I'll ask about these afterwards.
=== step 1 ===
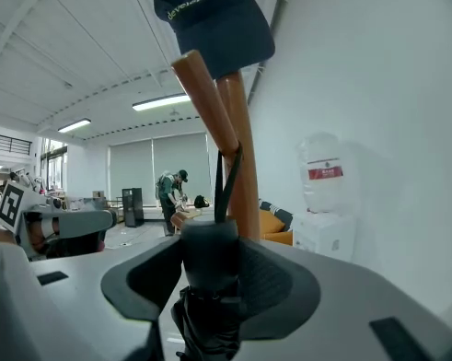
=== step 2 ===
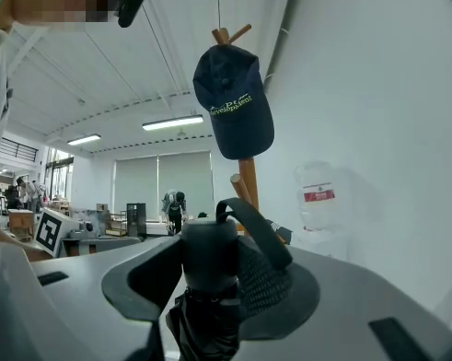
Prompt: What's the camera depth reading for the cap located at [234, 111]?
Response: 9 inches.

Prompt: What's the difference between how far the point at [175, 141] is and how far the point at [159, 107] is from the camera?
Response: 77 inches.

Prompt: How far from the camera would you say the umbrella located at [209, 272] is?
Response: 4 inches.

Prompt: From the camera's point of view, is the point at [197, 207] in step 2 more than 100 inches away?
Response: Yes.

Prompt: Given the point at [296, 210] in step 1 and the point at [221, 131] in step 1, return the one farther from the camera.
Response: The point at [296, 210] in step 1.

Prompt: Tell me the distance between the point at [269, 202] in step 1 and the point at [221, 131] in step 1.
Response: 96 inches.

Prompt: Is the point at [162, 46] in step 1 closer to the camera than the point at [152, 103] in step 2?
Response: Yes.

